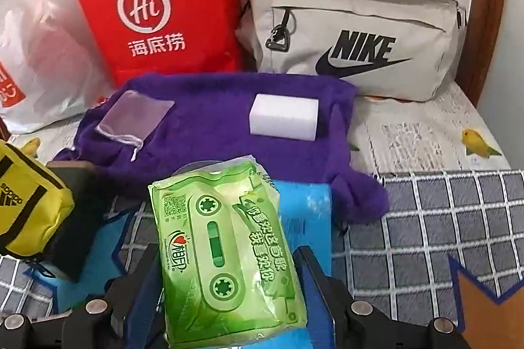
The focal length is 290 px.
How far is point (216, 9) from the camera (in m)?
0.35
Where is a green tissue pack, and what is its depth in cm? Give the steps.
Position in the image: (228, 257)
Edge pixels: (160, 261), (288, 246)
Span in pixels = sqrt((288 - 160)**2 + (261 - 246)**2) = 129 px
Physical span ~ 4.7 cm
Distance = focal length * physical span / span in pixels = 290 * 4.7 / 129 = 10.6 cm
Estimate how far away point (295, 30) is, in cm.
35.1
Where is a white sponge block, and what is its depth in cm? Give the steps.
Position in the image: (284, 116)
Edge pixels: (249, 113), (317, 120)
Span in pixels = sqrt((317 - 249)**2 + (120 - 113)**2) = 68 px
Physical span ~ 8.0 cm
Distance = focal length * physical span / span in pixels = 290 * 8.0 / 68 = 34.1 cm
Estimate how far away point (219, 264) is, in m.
0.10
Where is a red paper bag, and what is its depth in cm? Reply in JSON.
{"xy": [157, 13], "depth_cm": 35.7}
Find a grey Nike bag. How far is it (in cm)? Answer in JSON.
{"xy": [359, 41], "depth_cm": 33.1}
